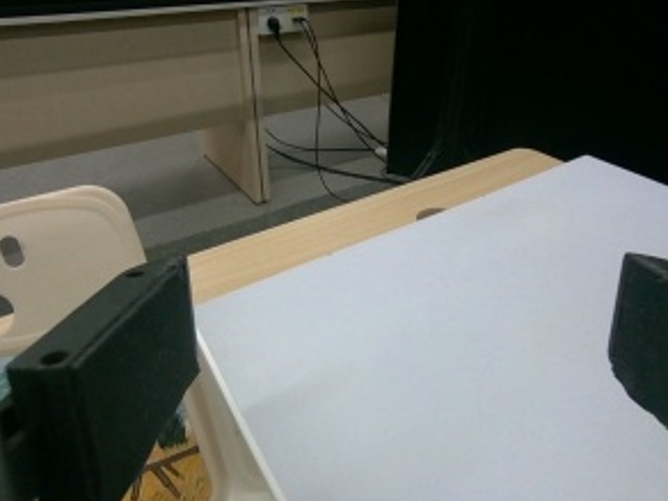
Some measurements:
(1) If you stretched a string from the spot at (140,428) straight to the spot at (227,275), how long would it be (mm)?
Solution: 386 millimeters
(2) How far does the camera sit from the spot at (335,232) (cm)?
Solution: 51.8 centimeters
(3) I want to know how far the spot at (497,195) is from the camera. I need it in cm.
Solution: 53.9 centimeters
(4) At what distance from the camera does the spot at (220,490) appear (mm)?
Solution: 263 millimeters
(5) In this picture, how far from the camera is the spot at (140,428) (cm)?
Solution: 7.6 centimeters
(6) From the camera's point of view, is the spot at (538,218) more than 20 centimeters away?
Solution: Yep
